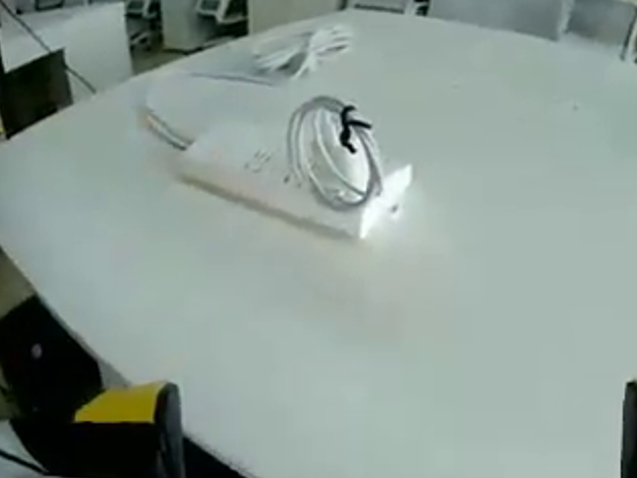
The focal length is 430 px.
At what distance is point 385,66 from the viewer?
685 millimetres

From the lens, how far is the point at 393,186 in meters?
0.35

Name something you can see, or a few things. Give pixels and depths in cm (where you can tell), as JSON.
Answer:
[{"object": "power strip", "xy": [259, 165], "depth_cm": 36.8}, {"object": "charger", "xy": [377, 204]}]

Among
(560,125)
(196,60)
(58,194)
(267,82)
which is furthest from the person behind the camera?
(196,60)

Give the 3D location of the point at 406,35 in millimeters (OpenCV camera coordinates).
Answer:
(187, -464, 890)

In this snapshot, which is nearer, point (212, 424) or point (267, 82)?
point (212, 424)

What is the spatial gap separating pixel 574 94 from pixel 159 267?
665 mm

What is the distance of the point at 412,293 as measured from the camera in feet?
0.91

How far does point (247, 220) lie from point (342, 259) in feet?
0.30

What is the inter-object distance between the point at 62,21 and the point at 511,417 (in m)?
2.36

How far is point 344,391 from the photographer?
22.4cm

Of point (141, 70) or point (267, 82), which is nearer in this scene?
point (267, 82)

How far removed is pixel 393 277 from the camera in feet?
0.95

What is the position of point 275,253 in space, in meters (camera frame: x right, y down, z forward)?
(-0.032, 0.011, 0.317)

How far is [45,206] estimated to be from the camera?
1.252 ft

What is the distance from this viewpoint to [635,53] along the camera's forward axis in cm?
180.9

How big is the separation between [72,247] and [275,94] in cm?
36.2

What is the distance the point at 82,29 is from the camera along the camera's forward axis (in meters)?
1.76
